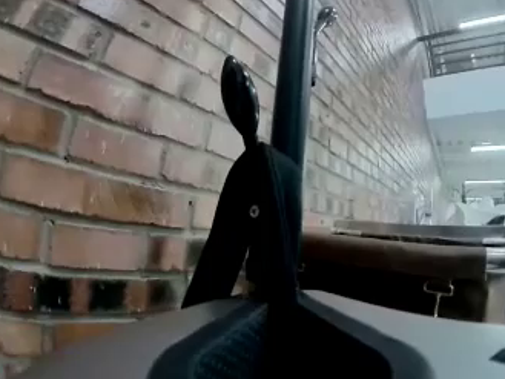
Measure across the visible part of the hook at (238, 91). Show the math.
Physical size ≈ 4.7 cm
Endpoints: (229, 55), (252, 146)
Apparent size = √((252 − 229)² + (146 − 55)²) = 94 px
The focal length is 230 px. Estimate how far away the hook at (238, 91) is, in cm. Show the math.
Depth = focal length × physical size / apparent size = 230 × 4.7 / 94 = 11.5 cm
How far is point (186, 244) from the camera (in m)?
0.32
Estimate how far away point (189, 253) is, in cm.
32.6
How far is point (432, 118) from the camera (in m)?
2.97
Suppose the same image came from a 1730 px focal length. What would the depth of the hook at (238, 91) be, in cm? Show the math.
Depth = focal length × physical size / apparent size = 1730 × 4.7 / 94 = 86.5 cm
